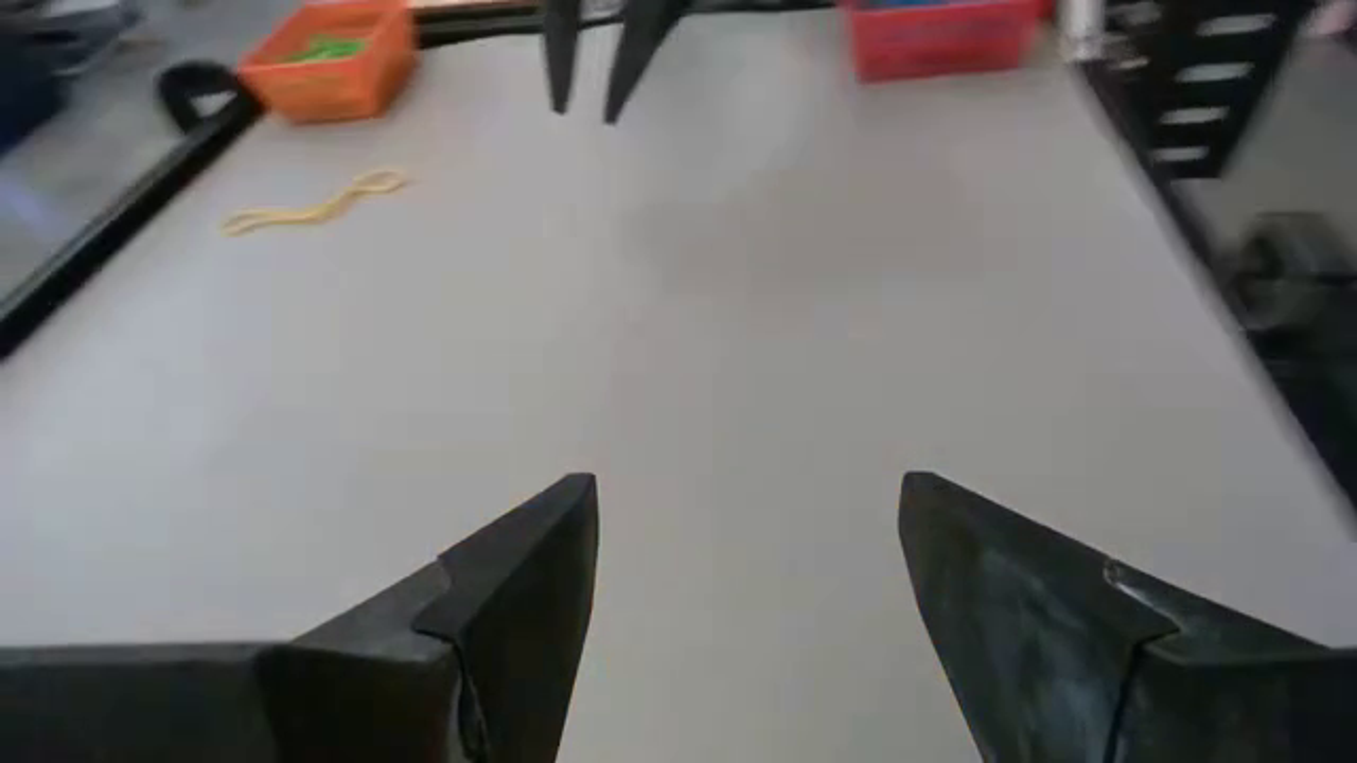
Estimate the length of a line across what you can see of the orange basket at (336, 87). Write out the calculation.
True span ≈ 14.8 cm
Edges: (240, 67), (413, 55)
Apparent span = √((413 − 240)² + (67 − 55)²) = 173 px
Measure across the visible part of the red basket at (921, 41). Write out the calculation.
True span ≈ 13.6 cm
Edges: (853, 41), (1031, 41)
Apparent span = 1031 − 853 = 178 px
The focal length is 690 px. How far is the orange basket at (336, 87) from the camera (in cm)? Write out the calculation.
Depth = focal length × true span / apparent span = 690 × 14.8 / 173 = 59.0 cm
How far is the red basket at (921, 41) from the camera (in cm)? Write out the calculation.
Depth = focal length × true span / apparent span = 690 × 13.6 / 178 = 52.7 cm
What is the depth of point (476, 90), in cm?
62.6
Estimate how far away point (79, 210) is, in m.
2.24
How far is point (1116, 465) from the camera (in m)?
0.31
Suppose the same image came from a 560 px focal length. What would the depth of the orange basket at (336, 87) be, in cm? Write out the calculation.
Depth = focal length × true span / apparent span = 560 × 14.8 / 173 = 47.9 cm
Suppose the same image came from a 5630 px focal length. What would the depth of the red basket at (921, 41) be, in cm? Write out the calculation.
Depth = focal length × true span / apparent span = 5630 × 13.6 / 178 = 430.2 cm
